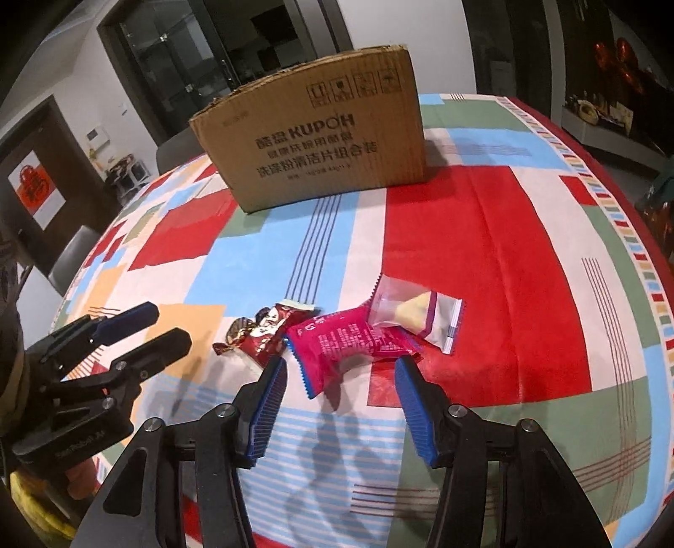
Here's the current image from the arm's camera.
- Work out how far pixel (379,111) is from pixel (492,438). (in metres)
= 0.25
- How far away does pixel (492,438) sit from the point where this was shot in metres?
= 0.06
- Looking at this photo, is pixel (379,111) or pixel (351,332) farther from where the picture was taken?
= pixel (379,111)
- I want to know how far pixel (551,390) is from the camera. (in metres)
= 0.11
- In this picture, how far from the camera is pixel (138,368) in metres?
= 0.10
- I'd like the distance from the camera to pixel (389,436). (in metres)
= 0.13
- In three-dimensional space, how far apart are pixel (351,332) and pixel (389,436) in metres?
= 0.07
